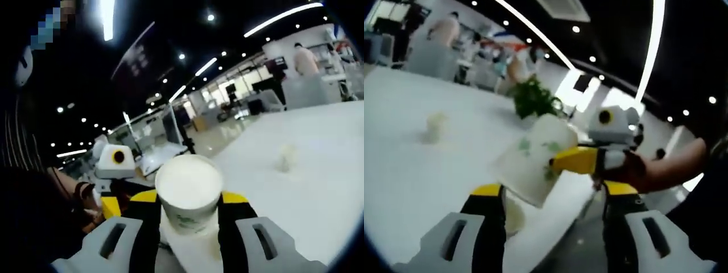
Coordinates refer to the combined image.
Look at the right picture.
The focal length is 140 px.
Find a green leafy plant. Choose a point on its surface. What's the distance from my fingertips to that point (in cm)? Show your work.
Where the fingertips would meet: pixel (547, 178), depth ≈ 12.4 cm
Green leafy plant: pixel (535, 96), depth ≈ 78.9 cm
Ahead = object depth − fingertip depth = 78.9 − 12.4 = 66.5 cm
Right of the fingertips ≈ -8.6 cm
Down from the fingertips ≈ -21.1 cm
Total distance = √(ahead² + right² + down²) = √(66.5² + (-8.6)² + (-21.1)²) = 70.3 cm
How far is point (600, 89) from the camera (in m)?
5.379
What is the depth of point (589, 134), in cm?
24.3
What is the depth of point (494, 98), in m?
1.124
